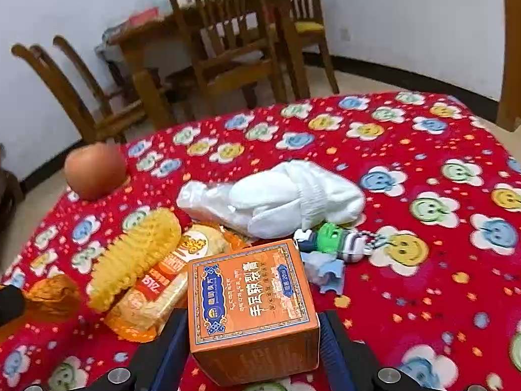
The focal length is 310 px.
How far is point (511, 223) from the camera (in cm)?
16.3
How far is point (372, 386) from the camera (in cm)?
7.3
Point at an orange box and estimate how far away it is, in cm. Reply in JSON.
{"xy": [254, 328], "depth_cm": 10.3}
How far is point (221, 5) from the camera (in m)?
0.881
